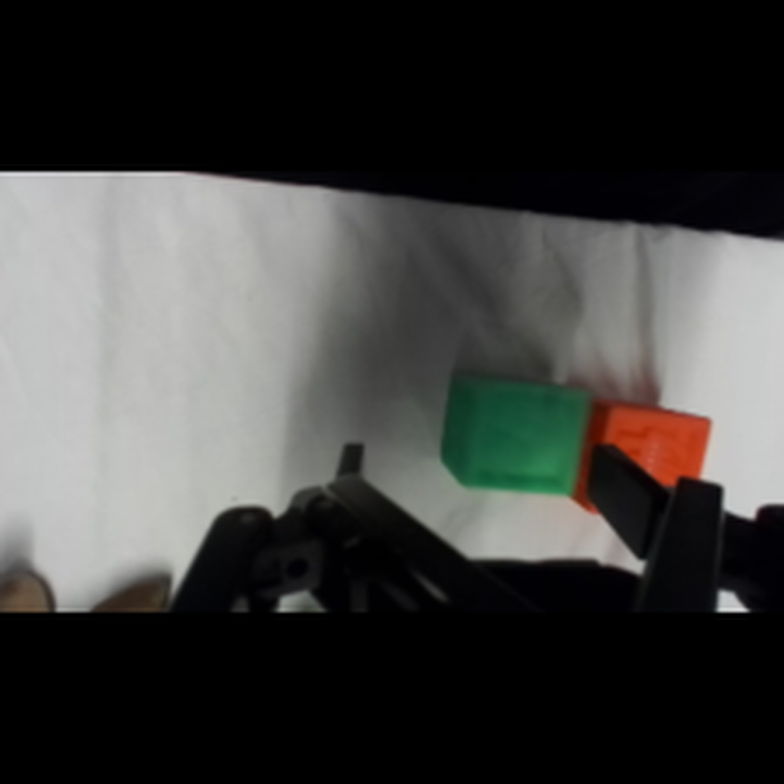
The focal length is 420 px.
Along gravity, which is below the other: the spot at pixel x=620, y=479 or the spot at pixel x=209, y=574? the spot at pixel x=620, y=479
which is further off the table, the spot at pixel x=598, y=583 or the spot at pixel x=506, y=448 the spot at pixel x=598, y=583
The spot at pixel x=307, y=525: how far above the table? 5.6 inches
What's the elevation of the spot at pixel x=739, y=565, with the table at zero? 6.1 inches
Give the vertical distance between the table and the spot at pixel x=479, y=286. 0.0 inches
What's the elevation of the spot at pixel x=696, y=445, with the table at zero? 1.8 inches
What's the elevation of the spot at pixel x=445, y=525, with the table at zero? 0.0 inches
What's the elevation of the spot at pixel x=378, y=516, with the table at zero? 6.1 inches
